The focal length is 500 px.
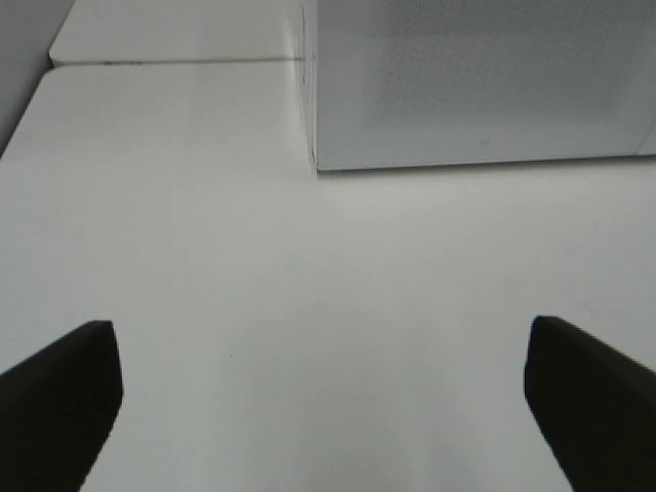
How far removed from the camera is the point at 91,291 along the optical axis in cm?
44.0

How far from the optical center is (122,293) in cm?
43.8

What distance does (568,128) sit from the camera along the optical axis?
50.3 cm

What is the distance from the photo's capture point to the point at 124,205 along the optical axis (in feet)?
1.67

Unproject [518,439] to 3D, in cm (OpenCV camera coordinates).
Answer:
(13.2, 14.8, 35.1)

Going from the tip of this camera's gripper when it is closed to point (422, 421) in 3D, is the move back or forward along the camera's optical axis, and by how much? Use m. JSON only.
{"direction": "forward", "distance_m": 0.240}

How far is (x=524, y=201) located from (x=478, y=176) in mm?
53

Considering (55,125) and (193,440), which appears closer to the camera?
(193,440)

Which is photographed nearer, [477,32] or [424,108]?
[477,32]

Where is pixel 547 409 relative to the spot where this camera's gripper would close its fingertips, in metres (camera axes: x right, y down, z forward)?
(0.049, 0.009, -0.008)

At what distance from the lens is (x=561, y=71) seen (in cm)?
45.4

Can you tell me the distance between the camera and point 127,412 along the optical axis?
36.9cm

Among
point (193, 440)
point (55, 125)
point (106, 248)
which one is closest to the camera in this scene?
point (193, 440)

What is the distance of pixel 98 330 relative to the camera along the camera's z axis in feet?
0.36

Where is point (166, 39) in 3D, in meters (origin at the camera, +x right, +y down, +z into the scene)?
(-0.227, -0.262, 0.724)

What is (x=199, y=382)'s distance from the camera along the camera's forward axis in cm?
38.3

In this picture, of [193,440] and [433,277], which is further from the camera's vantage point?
[433,277]

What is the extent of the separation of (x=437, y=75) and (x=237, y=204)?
22.6cm

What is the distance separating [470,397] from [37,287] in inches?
14.56

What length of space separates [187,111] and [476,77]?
342mm

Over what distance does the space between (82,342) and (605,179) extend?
543mm

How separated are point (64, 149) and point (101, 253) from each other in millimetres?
172

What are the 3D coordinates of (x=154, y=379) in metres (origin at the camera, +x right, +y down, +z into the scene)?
(-0.130, 0.118, 0.385)

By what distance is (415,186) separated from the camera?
521 mm

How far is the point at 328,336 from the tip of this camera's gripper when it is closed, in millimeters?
293

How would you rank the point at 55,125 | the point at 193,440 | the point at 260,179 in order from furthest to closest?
the point at 55,125, the point at 260,179, the point at 193,440

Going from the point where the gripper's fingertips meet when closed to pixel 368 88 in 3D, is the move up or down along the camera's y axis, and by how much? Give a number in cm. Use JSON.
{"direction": "up", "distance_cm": 15.2}
